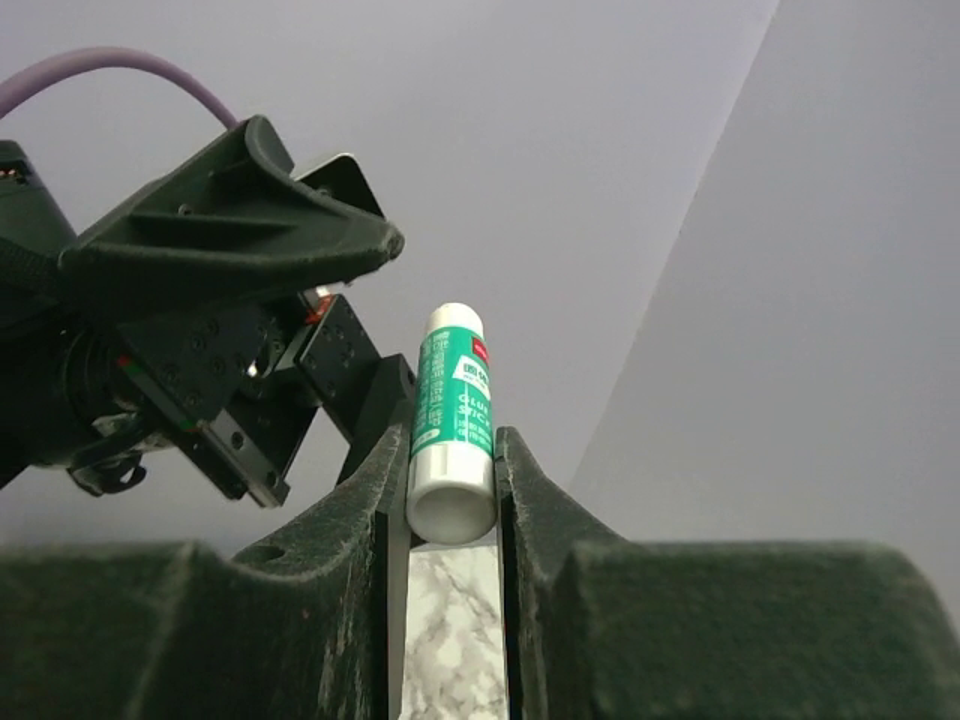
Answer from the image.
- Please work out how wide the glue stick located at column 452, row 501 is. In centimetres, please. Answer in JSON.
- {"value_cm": 1.7}
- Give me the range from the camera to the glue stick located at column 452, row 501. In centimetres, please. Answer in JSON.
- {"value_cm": 11.9}
